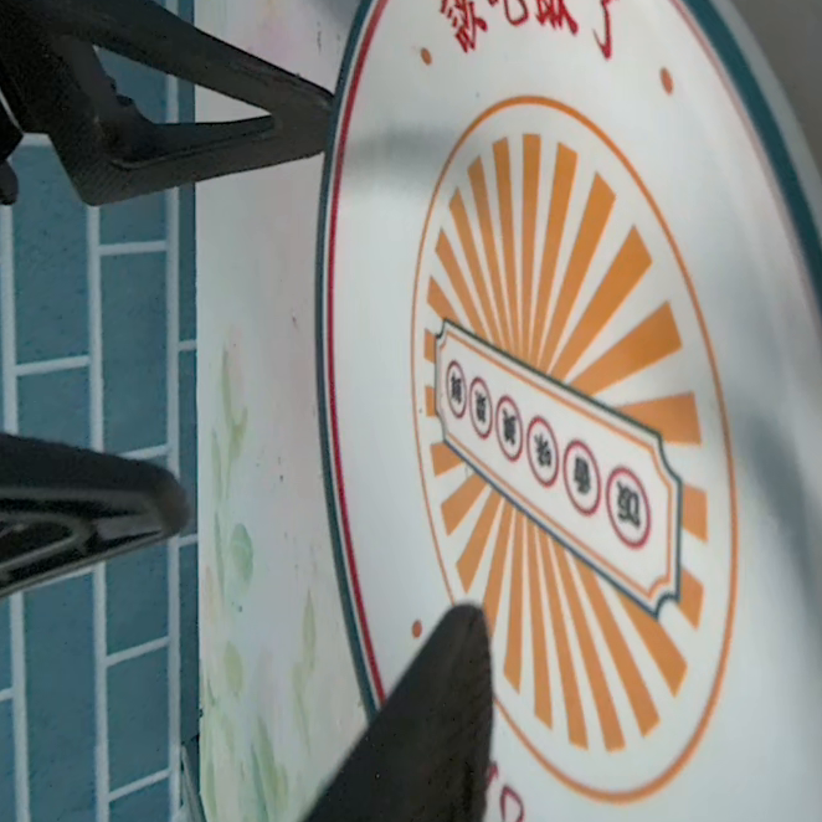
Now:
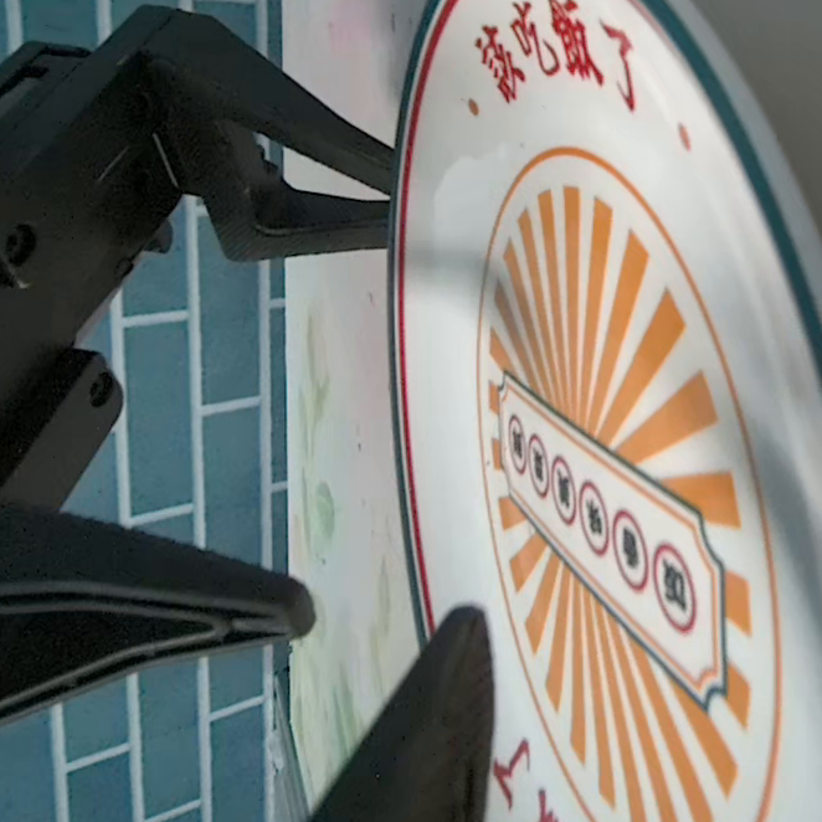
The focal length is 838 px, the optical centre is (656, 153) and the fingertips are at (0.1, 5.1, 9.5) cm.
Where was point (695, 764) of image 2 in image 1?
[642, 669]
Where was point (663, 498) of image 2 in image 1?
[620, 424]
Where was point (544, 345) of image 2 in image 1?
[493, 290]
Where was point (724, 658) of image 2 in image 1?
[678, 566]
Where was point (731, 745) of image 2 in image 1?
[681, 645]
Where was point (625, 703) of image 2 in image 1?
[568, 623]
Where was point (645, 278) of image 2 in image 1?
[610, 218]
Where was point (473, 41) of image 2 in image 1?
out of view
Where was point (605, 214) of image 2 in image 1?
[569, 159]
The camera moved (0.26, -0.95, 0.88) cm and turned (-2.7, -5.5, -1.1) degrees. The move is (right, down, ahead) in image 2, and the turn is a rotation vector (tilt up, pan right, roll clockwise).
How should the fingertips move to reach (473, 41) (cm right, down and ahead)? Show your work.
In image 1: out of view, so can't triangulate
Depth ≈ 14.1 cm
Right of the camera = (x - centre x) × depth / focal length = (473 - 656) × 14.1 / 838 = -3.1 cm
Down from the camera = (y - centre y) × depth / focal length = (41 - 153) × 14.1 / 838 = -1.9 cm
Offset = (right, down, depth) - fingertips = (-3.1, -1.9, 14.1) - (0.1, 5.1, 9.5) = (-3.2, -7.0, 4.6) cm
Is that point where the fingertips would close? no
